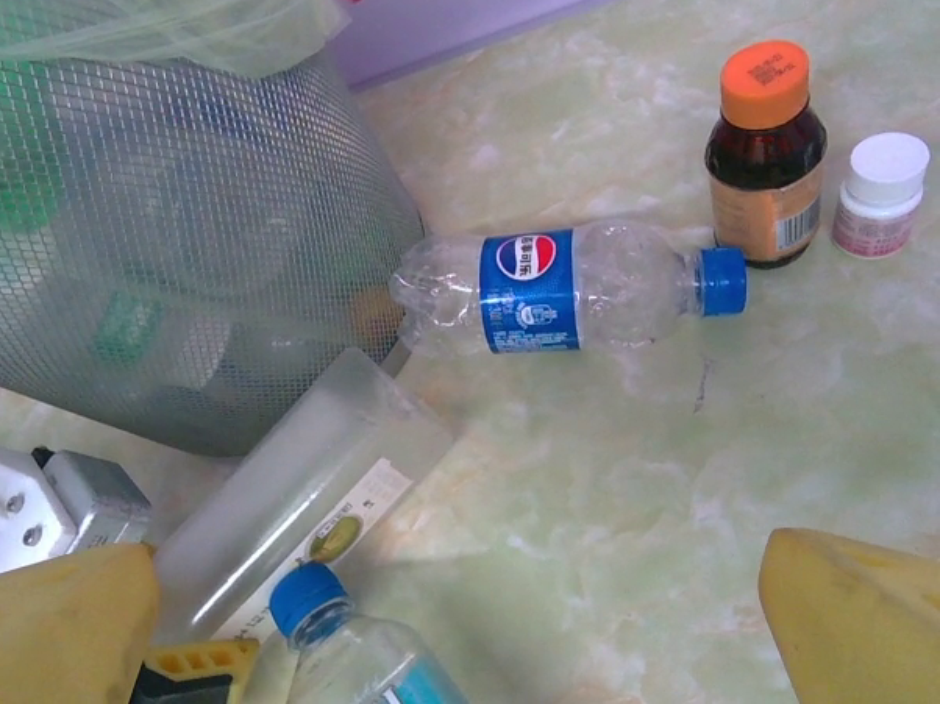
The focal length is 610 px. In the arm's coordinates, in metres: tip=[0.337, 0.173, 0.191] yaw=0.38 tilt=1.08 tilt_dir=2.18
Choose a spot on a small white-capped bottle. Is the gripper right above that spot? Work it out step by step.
Small white-capped bottle: at (883, 188)
Going straight down, the gripper lands at: (645, 666)
Offset right in the image ≈ 0.127 m
Offset up in the image ≈ 0.152 m
Image right, in the arm's axes = (cos(yaw), sin(yaw)) = (cos(0.38), sin(0.38)) = (0.929, 0.371)
Image up, in the arm's axes = (-sin(yaw), cos(yaw)) = (-0.371, 0.929)
Move = offset right × image right + offset up × image up = 0.127 × (0.929, 0.371) + 0.152 × (-0.371, 0.929) = (0.062, 0.188) m
Target = tip + move = (0.337, 0.173) + (0.062, 0.188) = (0.399, 0.361) m
Length of the move = √(0.062² + 0.188²) = 0.198 m
Lined up (within 0.02 m)? 0.198 ≥ 0.02, so no
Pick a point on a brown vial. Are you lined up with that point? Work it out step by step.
Brown vial: at (764, 156)
Going straight down, the gripper lands at: (645, 666)
Offset right in the image ≈ 0.088 m
Offset up in the image ≈ 0.160 m
Image right, in the arm's axes = (cos(yaw), sin(yaw)) = (cos(0.38), sin(0.38)) = (0.929, 0.371)
Image up, in the arm's axes = (-sin(yaw), cos(yaw)) = (-0.371, 0.929)
Move = offset right × image right + offset up × image up = 0.088 × (0.929, 0.371) + 0.160 × (-0.371, 0.929) = (0.022, 0.181) m
Target = tip + move = (0.337, 0.173) + (0.022, 0.181) = (0.359, 0.354) m
Length of the move = √(0.022² + 0.181²) = 0.182 m
Lined up (within 0.02 m)? 0.182 ≥ 0.02, so no
